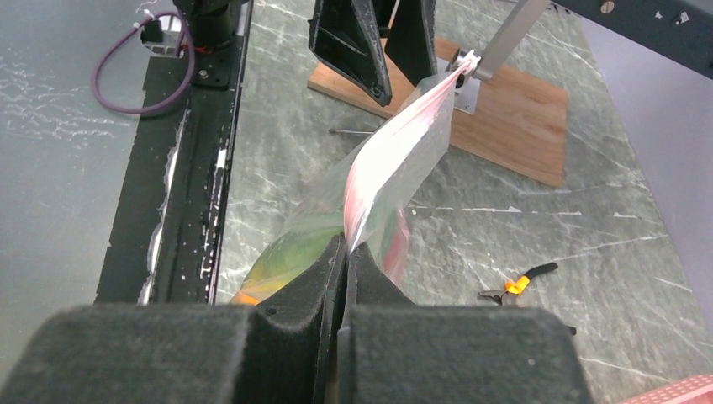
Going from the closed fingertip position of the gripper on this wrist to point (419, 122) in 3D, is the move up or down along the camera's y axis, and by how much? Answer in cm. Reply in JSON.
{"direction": "up", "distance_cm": 5.2}

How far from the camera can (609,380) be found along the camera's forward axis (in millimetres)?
477

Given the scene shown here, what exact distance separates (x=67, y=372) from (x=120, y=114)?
56.7 cm

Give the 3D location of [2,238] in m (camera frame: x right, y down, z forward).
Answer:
(-0.399, 0.042, 0.400)

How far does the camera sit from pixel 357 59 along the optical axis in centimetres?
28.2

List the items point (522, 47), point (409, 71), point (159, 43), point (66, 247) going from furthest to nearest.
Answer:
point (522, 47) → point (159, 43) → point (66, 247) → point (409, 71)

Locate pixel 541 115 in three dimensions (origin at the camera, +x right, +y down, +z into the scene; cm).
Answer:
(31.9, -15.1, 64.8)

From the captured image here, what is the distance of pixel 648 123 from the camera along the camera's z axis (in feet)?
2.166

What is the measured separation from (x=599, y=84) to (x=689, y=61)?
46.3 cm

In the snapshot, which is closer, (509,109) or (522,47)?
(509,109)

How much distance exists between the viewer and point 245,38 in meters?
0.593

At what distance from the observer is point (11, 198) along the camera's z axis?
419mm

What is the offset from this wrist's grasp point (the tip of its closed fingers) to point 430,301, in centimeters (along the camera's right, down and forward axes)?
(9.4, 11.3, 32.4)

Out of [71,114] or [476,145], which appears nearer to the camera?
[71,114]

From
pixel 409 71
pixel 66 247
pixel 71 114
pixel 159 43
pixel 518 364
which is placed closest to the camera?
pixel 518 364

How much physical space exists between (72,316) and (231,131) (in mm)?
524

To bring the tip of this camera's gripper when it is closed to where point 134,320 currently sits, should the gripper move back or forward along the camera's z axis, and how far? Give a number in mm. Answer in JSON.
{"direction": "back", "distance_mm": 116}

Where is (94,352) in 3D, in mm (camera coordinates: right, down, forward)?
(-23, 13, 31)

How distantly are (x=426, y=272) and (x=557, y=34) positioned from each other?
2.096 ft

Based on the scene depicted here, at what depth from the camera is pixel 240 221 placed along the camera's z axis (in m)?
0.466

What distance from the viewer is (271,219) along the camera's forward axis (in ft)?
1.562

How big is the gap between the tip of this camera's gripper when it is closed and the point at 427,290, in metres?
0.355

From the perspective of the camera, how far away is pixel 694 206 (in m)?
0.578

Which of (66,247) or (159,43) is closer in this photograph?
(66,247)

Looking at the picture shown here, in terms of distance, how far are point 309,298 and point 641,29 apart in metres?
0.394

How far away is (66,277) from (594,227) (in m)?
0.723

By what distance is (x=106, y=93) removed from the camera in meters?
0.500
